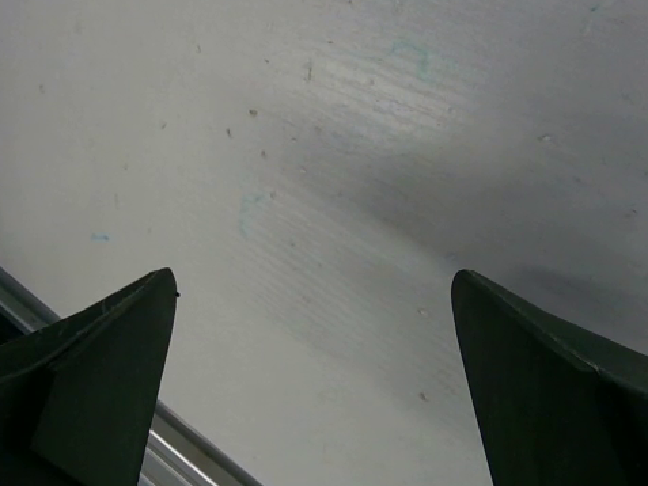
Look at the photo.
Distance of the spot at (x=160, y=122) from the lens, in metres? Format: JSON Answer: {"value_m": 0.224}
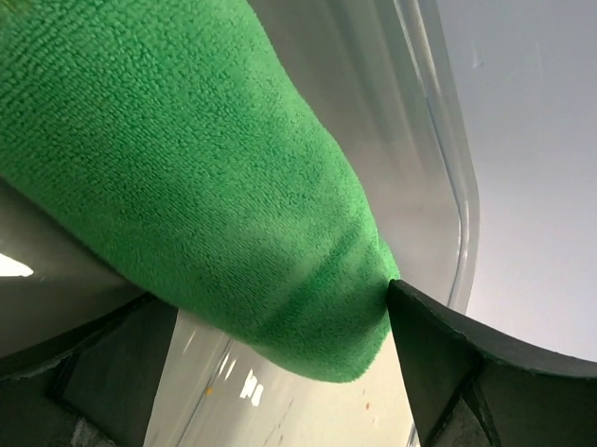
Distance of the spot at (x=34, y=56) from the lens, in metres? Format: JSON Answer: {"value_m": 0.069}
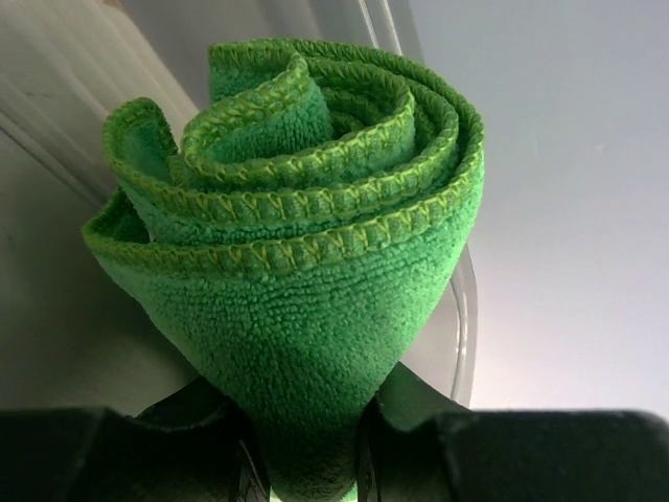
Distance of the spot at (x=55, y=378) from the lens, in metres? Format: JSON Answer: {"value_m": 0.116}
